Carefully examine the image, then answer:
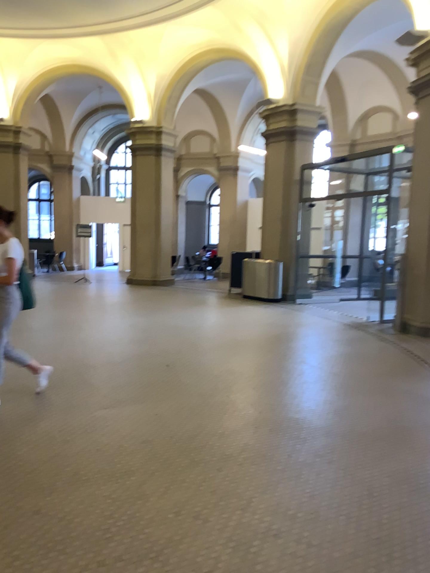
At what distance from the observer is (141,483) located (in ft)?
9.61

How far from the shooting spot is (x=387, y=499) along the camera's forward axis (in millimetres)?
2848

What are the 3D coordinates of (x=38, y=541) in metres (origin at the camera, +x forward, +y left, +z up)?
(2.36, 0.88, -1.30)

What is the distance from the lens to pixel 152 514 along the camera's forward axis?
2.61 meters

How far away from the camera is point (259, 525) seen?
2.54 meters

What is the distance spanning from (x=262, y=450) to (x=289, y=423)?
583mm

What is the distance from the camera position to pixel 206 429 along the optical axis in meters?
3.75

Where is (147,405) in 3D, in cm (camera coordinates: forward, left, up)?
(423, 59, -112)

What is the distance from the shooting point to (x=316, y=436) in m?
3.70

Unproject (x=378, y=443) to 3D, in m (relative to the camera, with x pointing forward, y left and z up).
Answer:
(3.63, -1.26, -1.25)

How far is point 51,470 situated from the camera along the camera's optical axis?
10.0 feet

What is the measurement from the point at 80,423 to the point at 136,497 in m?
1.20

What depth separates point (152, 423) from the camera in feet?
12.6

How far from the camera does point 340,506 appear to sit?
109 inches
